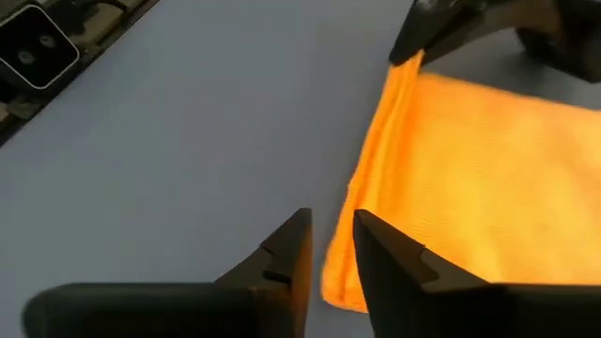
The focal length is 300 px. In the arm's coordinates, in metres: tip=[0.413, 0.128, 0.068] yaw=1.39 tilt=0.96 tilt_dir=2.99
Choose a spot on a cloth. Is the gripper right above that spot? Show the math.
Cloth: pixel (493, 209)
Spot straight below the gripper: (326, 265)
Error right in the image ≈ 0.098 m
Error up in the image ≈ 0.033 m
Image right, in the arm's axes = (cos(yaw), sin(yaw)) = (cos(1.39), sin(1.39)) = (0.180, 0.984)
Image up, in the arm's axes = (-sin(yaw), cos(yaw)) = (-0.984, 0.180)
Move = error right × image right + error up × image up = 0.098 × (0.180, 0.984) + 0.033 × (-0.984, 0.180) = (-0.015, 0.102) m
Goal = tip + move = (0.413, 0.128) + (-0.015, 0.102) = (0.398, 0.230) m
Distance to move = √((-0.015)² + 0.102²) = 0.103 m
Lined up (within 0.02 m)? 0.103 ≥ 0.02, so no
